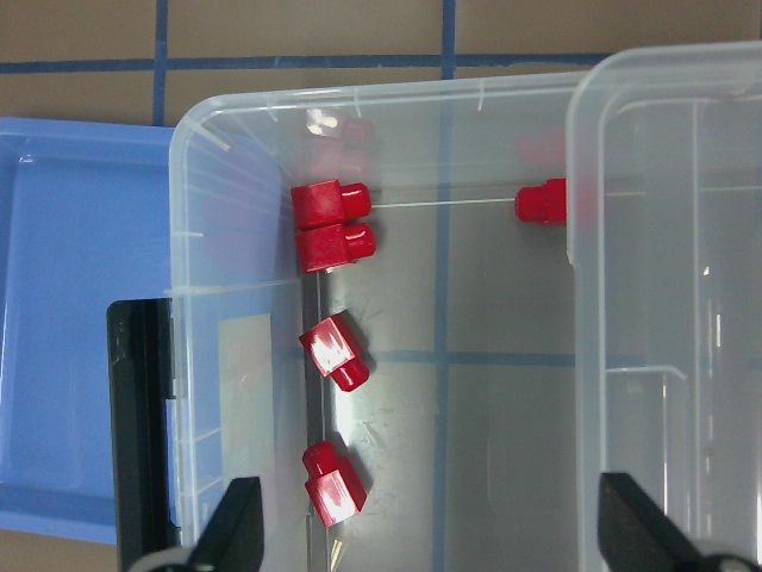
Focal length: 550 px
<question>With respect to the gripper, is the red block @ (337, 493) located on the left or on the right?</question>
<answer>left</answer>
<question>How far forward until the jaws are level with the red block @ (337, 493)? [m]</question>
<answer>0.240m</answer>
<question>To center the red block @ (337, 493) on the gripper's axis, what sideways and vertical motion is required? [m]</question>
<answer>0.049m to the left, then 0.125m down</answer>
